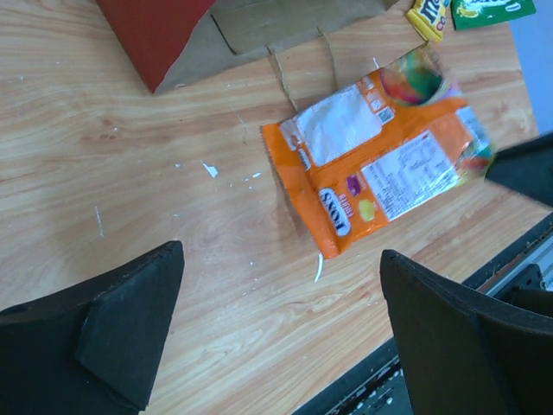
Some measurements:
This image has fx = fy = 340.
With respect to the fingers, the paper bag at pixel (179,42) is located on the left.
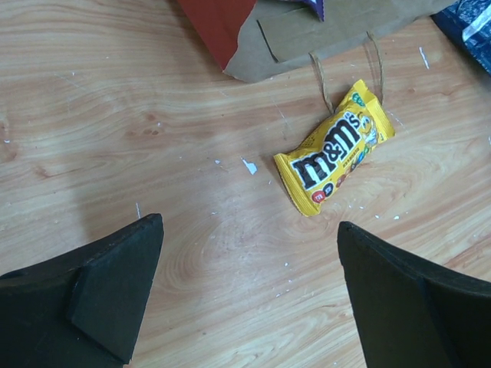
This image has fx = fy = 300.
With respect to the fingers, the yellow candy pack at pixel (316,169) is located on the right.
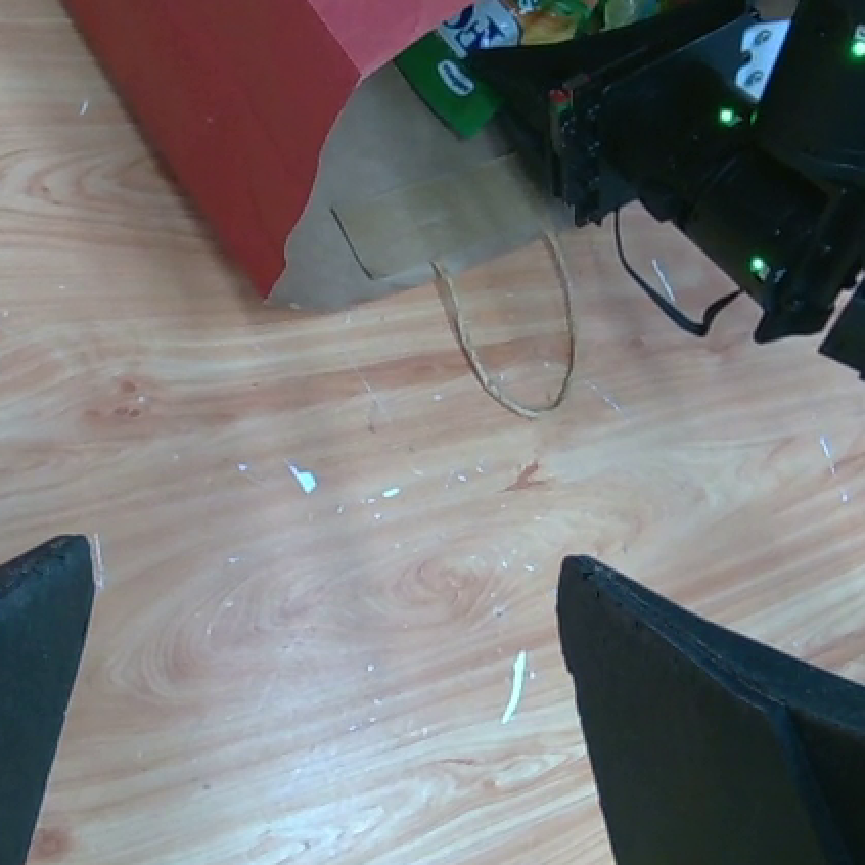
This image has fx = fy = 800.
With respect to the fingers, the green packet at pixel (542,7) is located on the right.
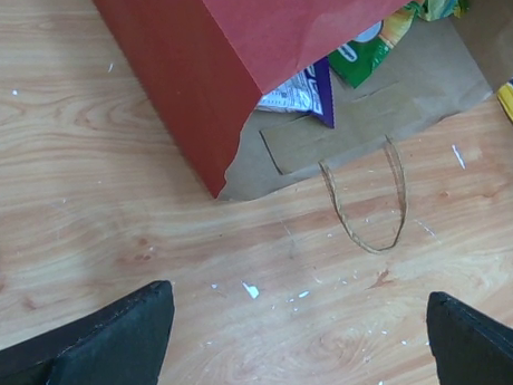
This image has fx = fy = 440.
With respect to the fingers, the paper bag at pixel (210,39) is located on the left.
